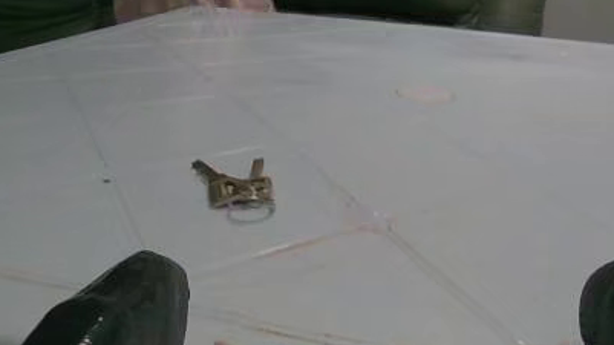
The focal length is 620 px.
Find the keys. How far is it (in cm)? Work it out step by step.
Pixel: (239, 186)
Opposite edges: (205, 184), (271, 184)
Size in pixels = 271 − 205 = 66 px
Actual size ≈ 3.2 cm
Distance = focal length × actual size / size in pixels = 620 × 3.2 / 66 = 30.1 cm
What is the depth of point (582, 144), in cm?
42.0
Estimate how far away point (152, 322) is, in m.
0.084
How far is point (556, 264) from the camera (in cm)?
26.4
